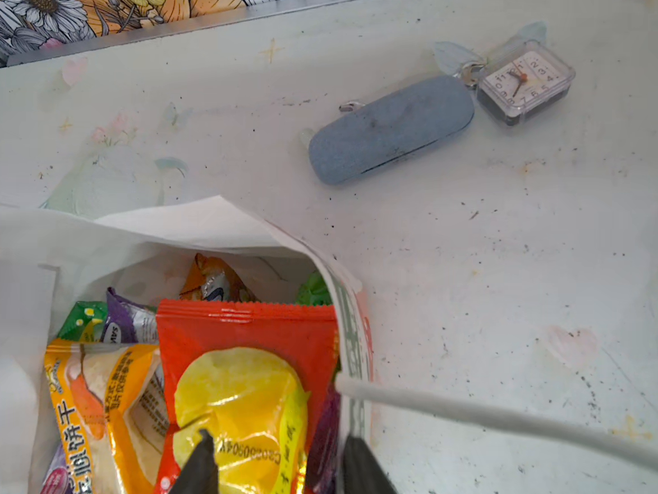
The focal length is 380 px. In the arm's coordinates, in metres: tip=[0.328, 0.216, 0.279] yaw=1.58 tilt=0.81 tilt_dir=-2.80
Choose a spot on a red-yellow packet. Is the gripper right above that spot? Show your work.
Red-yellow packet: pixel (245, 389)
Spot straight below the gripper: (319, 428)
Error right in the image ~ -0.026 m
Error up in the image ~ 0.012 m
Image right, in the arm's axes = (cos(yaw), sin(yaw)) = (cos(1.58), sin(1.58)) = (-0.009, 1.000)
Image up, in the arm's axes = (-sin(yaw), cos(yaw)) = (-1.000, -0.009)
Move = error right * image right + error up * image up = -0.026 * (-0.009, 1.000) + 0.012 * (-1.000, -0.009) = (-0.012, -0.026) m
New position = tip + move = (0.328, 0.216) + (-0.012, -0.026) = (0.316, 0.190) m
Distance to move = sqrt((-0.012)**2 + (-0.026)**2) = 0.029 m
Lined up (within 0.02 m)? 0.029 >= 0.02, so no
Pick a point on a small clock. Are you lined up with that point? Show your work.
Small clock: pixel (522, 83)
Spot straight below the gripper: (319, 428)
Error right in the image ~ 0.153 m
Error up in the image ~ 0.249 m
Image right, in the arm's axes = (cos(yaw), sin(yaw)) = (cos(1.58), sin(1.58)) = (-0.009, 1.000)
Image up, in the arm's axes = (-sin(yaw), cos(yaw)) = (-1.000, -0.009)
Move = error right * image right + error up * image up = 0.153 * (-0.009, 1.000) + 0.249 * (-1.000, -0.009) = (-0.250, 0.151) m
New position = tip + move = (0.328, 0.216) + (-0.250, 0.151) = (0.078, 0.367) m
Distance to move = sqrt((-0.250)**2 + 0.151**2) = 0.292 m
Lined up (within 0.02 m)? 0.292 >= 0.02, so no
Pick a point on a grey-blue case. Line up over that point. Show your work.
Grey-blue case: pixel (391, 132)
Spot straight below the gripper: (319, 428)
Error right in the image ~ 0.037 m
Error up in the image ~ 0.217 m
Image right, in the arm's axes = (cos(yaw), sin(yaw)) = (cos(1.58), sin(1.58)) = (-0.009, 1.000)
Image up, in the arm's axes = (-sin(yaw), cos(yaw)) = (-1.000, -0.009)
Move = error right * image right + error up * image up = 0.037 * (-0.009, 1.000) + 0.217 * (-1.000, -0.009) = (-0.217, 0.035) m
New position = tip + move = (0.328, 0.216) + (-0.217, 0.035) = (0.111, 0.251) m
Distance to move = sqrt((-0.217)**2 + 0.035**2) = 0.220 m
Lined up before moving (within 0.02 m)? 0.220 >= 0.02, so no
